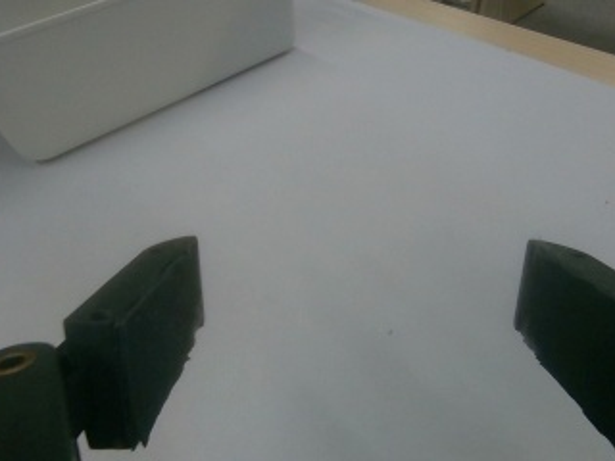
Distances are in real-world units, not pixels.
| spatial distance the point at 512,310 to the point at 608,83 | 23.4 cm |
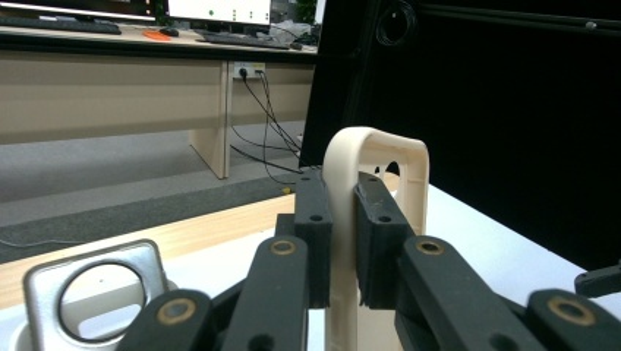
| spatial distance the point at 120,258 to the point at 429,113 | 123.6 cm |
